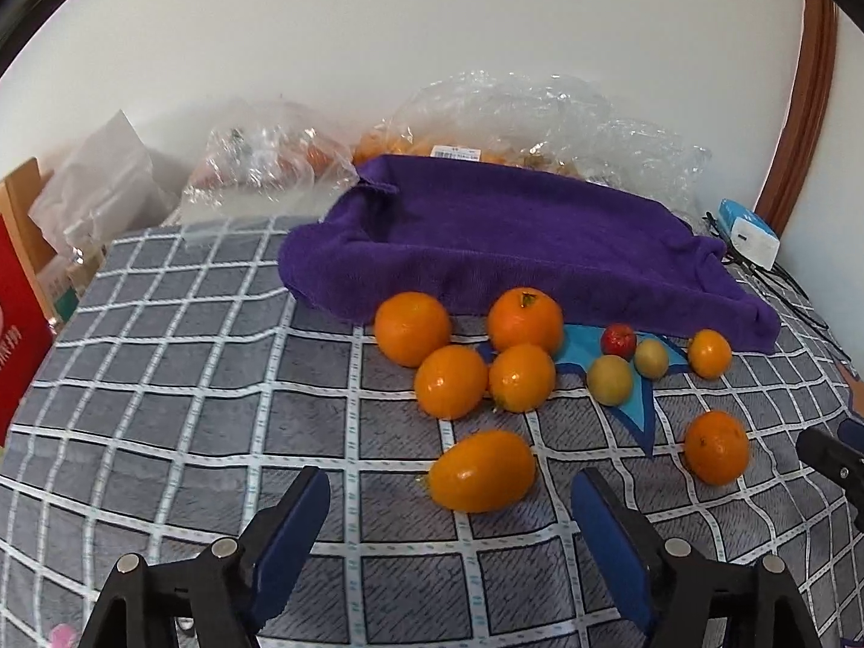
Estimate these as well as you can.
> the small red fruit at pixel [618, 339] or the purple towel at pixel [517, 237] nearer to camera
the small red fruit
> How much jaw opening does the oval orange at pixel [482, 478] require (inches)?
about 1.2 inches
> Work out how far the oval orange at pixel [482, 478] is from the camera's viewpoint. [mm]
about 129 millimetres
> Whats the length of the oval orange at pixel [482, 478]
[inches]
about 1.7 inches
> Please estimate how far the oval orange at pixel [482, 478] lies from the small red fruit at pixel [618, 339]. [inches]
about 5.2 inches
